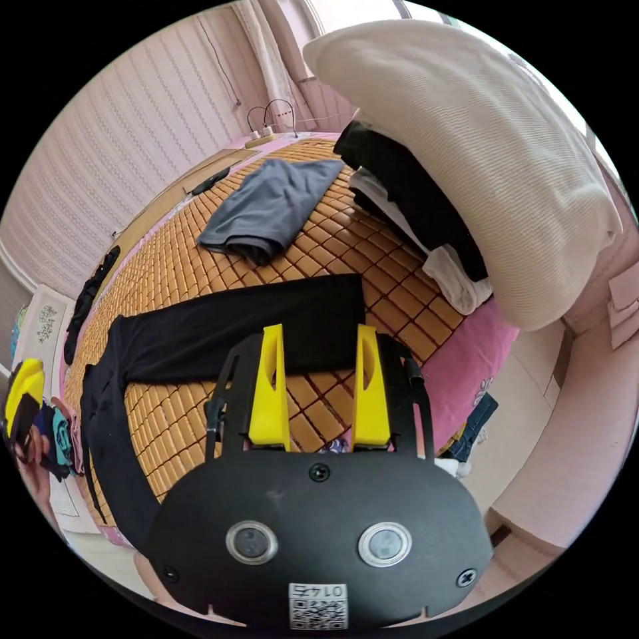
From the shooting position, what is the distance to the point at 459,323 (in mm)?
195

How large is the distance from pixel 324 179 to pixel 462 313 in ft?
1.352

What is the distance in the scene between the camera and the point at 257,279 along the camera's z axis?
0.297 meters

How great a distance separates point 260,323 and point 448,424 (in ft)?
0.897

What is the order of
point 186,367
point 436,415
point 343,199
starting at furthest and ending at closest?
1. point 343,199
2. point 186,367
3. point 436,415

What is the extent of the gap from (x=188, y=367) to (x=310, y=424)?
210 mm

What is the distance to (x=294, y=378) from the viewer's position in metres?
0.220

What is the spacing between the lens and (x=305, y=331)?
236 millimetres

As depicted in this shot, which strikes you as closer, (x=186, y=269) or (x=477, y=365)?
(x=477, y=365)

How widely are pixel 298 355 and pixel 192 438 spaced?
0.708 feet

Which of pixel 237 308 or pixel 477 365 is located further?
pixel 237 308

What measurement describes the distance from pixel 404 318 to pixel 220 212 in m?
0.470

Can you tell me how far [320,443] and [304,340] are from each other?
0.124m

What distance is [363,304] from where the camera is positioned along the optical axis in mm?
234

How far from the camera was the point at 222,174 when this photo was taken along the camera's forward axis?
2.020 ft

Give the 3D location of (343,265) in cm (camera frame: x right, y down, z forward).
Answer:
(3.9, -8.9, 26.8)

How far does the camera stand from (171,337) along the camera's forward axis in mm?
290

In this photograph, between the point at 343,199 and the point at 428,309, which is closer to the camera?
the point at 428,309

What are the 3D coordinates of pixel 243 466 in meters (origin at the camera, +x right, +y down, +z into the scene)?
(-0.022, 0.042, 0.044)

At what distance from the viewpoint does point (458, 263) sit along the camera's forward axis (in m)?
0.168

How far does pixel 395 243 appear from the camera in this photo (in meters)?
0.264

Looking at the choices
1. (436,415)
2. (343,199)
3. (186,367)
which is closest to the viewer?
(436,415)

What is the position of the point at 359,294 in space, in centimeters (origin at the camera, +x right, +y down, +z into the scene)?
(5.6, -4.0, 24.1)
